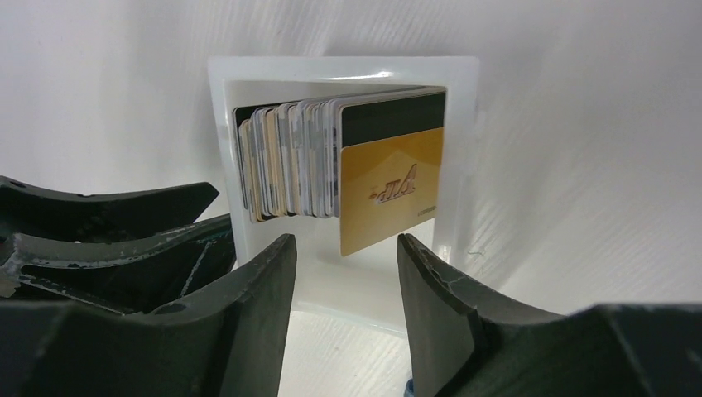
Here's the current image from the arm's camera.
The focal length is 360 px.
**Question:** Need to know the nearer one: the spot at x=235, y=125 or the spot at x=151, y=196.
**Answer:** Looks like the spot at x=235, y=125.

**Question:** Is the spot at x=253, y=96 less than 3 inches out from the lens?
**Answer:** no

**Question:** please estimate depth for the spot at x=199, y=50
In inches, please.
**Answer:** Around 9.9 inches.

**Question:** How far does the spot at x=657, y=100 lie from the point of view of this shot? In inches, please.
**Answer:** I'd say 6.6 inches.

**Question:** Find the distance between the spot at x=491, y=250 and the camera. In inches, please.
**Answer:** 8.9 inches or so.

